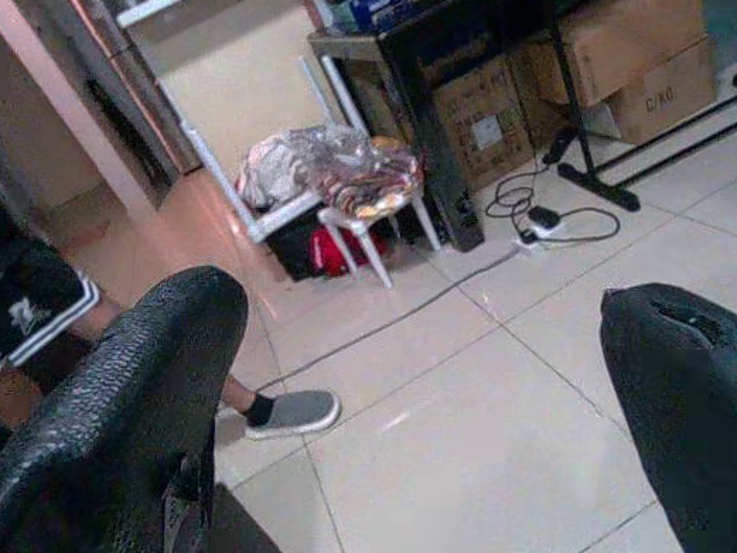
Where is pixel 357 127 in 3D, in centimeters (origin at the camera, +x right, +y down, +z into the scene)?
(-3.3, -45.4, 175.5)

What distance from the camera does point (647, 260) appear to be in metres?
1.336

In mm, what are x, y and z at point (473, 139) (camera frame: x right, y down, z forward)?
(334, -437, 1823)

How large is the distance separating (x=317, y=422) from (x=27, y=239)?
71.2cm

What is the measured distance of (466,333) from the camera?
140.6 centimetres

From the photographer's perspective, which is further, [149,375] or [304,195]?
[304,195]

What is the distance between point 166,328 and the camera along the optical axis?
0.076 meters

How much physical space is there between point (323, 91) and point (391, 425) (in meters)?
1.202

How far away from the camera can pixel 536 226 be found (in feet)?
5.004

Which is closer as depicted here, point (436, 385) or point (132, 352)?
point (132, 352)

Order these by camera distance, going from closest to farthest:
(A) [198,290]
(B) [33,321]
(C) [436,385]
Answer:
(A) [198,290]
(B) [33,321]
(C) [436,385]

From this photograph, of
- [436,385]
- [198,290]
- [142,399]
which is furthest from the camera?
[436,385]

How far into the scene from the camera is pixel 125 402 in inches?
2.52

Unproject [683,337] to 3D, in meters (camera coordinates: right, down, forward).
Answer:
(0.042, 0.008, 0.076)

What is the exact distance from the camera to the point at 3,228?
107.3cm

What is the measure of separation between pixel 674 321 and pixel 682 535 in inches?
1.26

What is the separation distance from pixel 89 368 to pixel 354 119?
174.6 cm

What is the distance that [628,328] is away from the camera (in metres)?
0.091

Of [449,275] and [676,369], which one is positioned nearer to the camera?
[676,369]

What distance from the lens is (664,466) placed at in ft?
0.279

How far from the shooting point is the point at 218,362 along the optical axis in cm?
9.0

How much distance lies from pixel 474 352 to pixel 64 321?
0.862 m

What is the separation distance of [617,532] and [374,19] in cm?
134.3
